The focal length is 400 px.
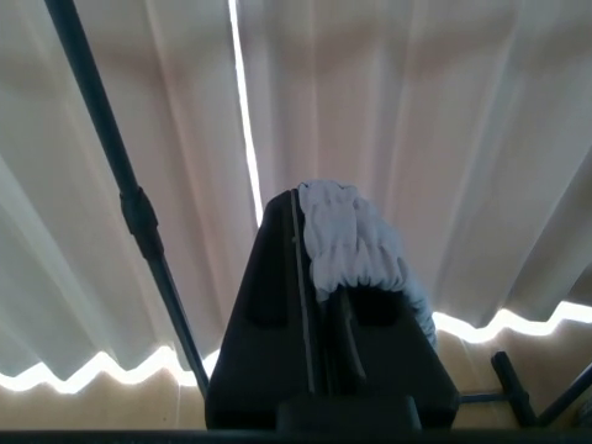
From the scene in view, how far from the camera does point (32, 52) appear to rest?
1.609ft

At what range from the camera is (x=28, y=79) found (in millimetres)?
514

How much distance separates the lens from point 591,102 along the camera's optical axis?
25.27 inches

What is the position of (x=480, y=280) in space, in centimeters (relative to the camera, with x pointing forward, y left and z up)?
(95.8, -43.3, -13.7)

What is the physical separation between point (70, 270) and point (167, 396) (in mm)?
494

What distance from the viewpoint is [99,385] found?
1.101 m

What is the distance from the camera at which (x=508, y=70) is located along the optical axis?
1.900ft

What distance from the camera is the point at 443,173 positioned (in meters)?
0.697

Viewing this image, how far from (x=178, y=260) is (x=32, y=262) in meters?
0.287

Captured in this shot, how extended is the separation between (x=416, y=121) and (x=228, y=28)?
1.017 feet

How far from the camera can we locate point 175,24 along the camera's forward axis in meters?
0.480

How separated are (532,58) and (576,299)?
0.756 meters

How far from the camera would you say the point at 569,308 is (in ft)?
3.624

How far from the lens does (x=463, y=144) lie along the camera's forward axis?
0.657 m

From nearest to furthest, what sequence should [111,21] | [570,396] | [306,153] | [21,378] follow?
1. [111,21]
2. [306,153]
3. [570,396]
4. [21,378]

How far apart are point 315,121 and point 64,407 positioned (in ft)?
3.446

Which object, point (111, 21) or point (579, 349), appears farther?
point (579, 349)

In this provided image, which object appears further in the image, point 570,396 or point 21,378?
point 21,378

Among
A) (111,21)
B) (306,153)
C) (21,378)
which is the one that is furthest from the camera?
(21,378)

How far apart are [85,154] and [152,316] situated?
1.546 ft

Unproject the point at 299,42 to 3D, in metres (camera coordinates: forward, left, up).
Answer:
(0.513, -0.004, 0.231)

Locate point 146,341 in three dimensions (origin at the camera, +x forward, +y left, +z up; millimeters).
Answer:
(1014, 387, -307)

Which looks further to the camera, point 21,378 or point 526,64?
point 21,378
